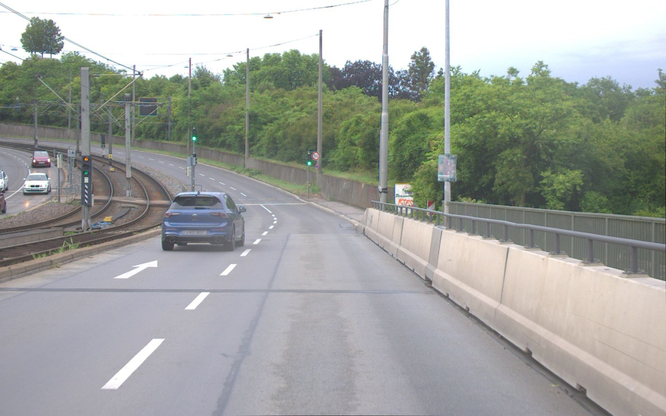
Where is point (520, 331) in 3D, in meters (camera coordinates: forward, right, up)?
(11.57, 1.84, -1.24)

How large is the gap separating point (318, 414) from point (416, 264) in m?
15.4

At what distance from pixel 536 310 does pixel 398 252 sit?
53.1 feet

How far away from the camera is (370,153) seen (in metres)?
75.1

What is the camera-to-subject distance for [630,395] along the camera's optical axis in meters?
7.61

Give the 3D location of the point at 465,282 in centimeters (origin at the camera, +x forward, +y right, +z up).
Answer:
(1603, 182, -106)

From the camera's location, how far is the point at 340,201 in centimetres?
7511

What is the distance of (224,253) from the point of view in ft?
88.9

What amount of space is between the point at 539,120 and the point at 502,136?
1.73 meters

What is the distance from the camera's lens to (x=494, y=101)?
4364cm

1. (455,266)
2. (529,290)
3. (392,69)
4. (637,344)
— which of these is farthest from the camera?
(392,69)

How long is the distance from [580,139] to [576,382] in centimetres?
3478

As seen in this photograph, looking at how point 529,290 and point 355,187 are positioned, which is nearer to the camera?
point 529,290

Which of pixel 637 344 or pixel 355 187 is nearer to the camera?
pixel 637 344

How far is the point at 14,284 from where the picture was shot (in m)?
18.1

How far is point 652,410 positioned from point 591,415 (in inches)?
34.9

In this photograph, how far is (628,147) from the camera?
160 feet

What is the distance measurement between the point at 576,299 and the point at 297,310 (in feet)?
18.4

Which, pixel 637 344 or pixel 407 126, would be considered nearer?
pixel 637 344

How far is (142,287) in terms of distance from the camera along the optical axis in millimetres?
17630

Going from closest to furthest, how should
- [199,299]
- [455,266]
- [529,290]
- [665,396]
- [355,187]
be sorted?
1. [665,396]
2. [529,290]
3. [199,299]
4. [455,266]
5. [355,187]

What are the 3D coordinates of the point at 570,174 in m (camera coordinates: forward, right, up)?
(42.41, 8.56, 1.04)

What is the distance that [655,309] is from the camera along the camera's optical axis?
294 inches
